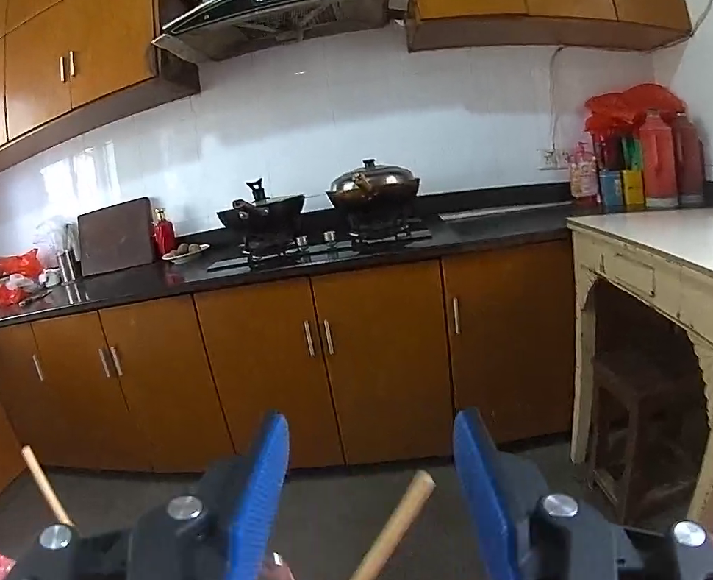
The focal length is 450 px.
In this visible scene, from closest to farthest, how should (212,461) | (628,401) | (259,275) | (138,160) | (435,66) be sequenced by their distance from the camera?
(628,401)
(259,275)
(212,461)
(435,66)
(138,160)

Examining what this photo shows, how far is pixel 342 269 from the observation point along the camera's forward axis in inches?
50.84

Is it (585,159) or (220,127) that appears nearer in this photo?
(585,159)

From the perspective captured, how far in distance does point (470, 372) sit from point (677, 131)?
1.21m

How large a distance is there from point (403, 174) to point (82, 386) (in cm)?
139.8

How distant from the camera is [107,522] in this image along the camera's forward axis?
129.9 centimetres

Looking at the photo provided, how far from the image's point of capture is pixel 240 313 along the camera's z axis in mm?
1341

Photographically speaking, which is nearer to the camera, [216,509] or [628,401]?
[216,509]

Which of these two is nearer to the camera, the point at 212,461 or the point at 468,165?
the point at 212,461

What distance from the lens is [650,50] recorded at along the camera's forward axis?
1.52m

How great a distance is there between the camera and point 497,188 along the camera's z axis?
1757mm

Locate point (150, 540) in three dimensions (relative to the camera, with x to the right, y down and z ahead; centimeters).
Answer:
(-3.7, 4.3, 6.5)

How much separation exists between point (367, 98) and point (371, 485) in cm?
145.1

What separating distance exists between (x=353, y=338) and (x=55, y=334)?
1.12 m

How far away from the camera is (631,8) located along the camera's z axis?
47.11 inches

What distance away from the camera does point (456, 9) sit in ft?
4.13

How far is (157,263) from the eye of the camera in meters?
1.77

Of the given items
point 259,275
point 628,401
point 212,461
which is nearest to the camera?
point 628,401

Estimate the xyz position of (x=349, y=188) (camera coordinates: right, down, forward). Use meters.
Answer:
(-0.024, -0.329, 1.437)

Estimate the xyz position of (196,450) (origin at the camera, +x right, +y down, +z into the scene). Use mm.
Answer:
(-583, 572, 1492)

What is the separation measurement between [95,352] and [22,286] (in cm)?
82.5

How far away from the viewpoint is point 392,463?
148.4 cm

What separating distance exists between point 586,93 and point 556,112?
184 millimetres
